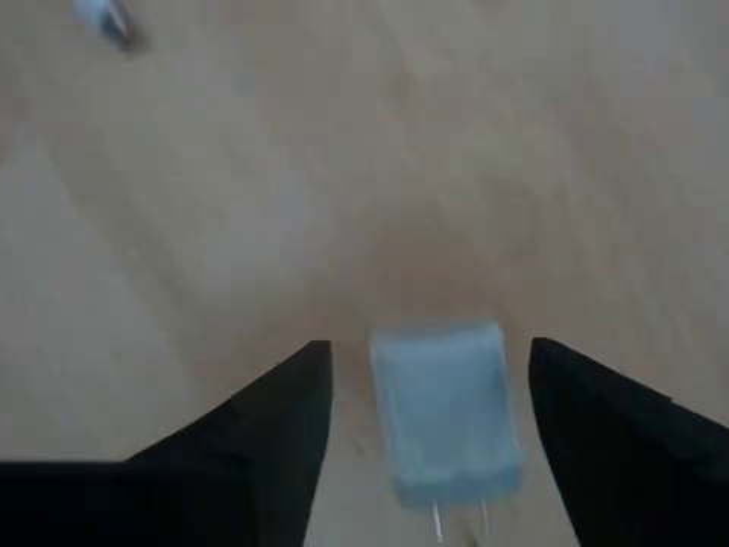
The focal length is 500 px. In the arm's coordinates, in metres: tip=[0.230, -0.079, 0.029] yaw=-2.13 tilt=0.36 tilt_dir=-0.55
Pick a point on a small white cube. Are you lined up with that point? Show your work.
Small white cube: at (445, 409)
Going straight down, the gripper lands at: (429, 360)
Gap right in the picture ≈ 0.003 m
Gap up in the picture ≈ -0.009 m
Picture right, in the arm's axes = (cos(yaw), sin(yaw)) = (cos(-2.13), sin(-2.13)) = (-0.531, -0.848)
Picture up, in the arm's axes = (-sin(yaw), cos(yaw)) = (0.848, -0.531)
Move = gap right × picture right + gap up × picture up = 0.003 × (-0.531, -0.848) + (-0.009) × (0.848, -0.531) = (-0.009, 0.002) m
Target = tip + move = (0.230, -0.079) + (-0.009, 0.002) = (0.221, -0.077) m
Length of the move = √((-0.009)² + 0.002²) = 0.009 m
Lined up (within 0.02 m)? 0.009 < 0.02, so yes
